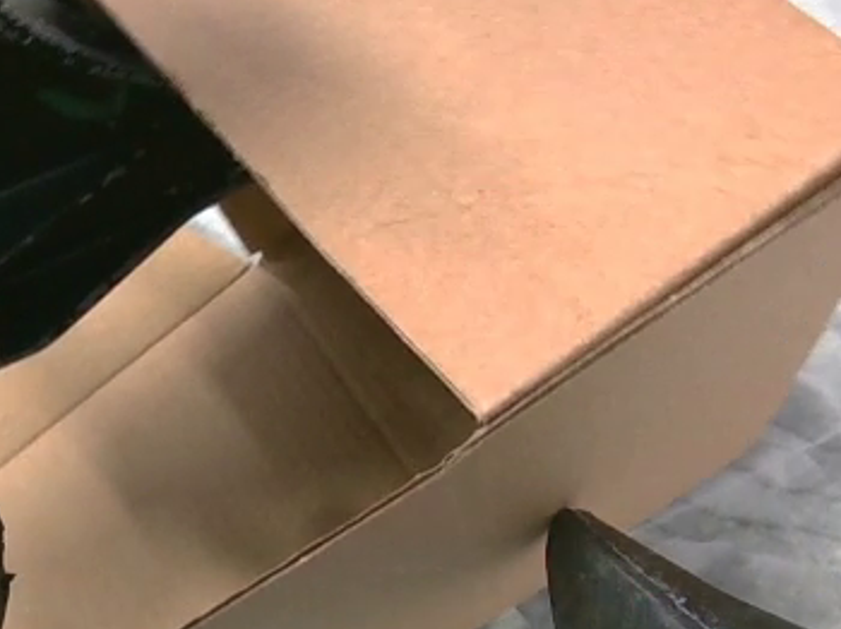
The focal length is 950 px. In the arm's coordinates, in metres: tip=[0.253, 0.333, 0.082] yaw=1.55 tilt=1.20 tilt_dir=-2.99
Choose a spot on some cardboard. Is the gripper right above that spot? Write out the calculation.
Cardboard: pixel (573, 193)
Going straight down, the gripper lands at: (411, 580)
Error right in the image ≈ 0.054 m
Error up in the image ≈ 0.028 m
Image right, in the arm's axes = (cos(yaw), sin(yaw)) = (cos(1.55), sin(1.55)) = (0.021, 1.000)
Image up, in the arm's axes = (-sin(yaw), cos(yaw)) = (-1.000, 0.021)
Move = error right · image right + error up · image up = 0.054 · (0.021, 1.000) + 0.028 · (-1.000, 0.021) = (-0.027, 0.055) m
New position = tip + move = (0.253, 0.333) + (-0.027, 0.055) = (0.226, 0.388) m
Length of the move = √((-0.027)² + 0.055²) = 0.061 m
Lined up (within 0.02 m)? 0.061 ≥ 0.02, so no
